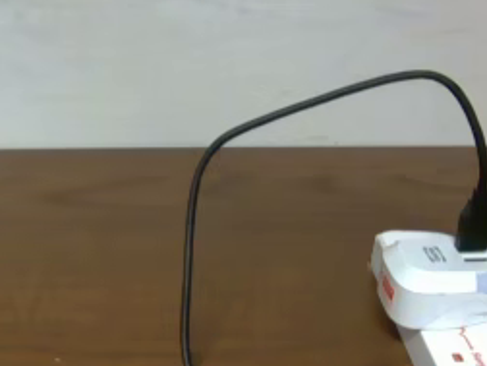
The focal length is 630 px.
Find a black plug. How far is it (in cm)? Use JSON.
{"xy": [474, 227], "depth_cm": 33.8}
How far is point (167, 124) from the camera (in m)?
0.602
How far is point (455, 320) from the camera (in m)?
0.333
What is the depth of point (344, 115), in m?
0.599
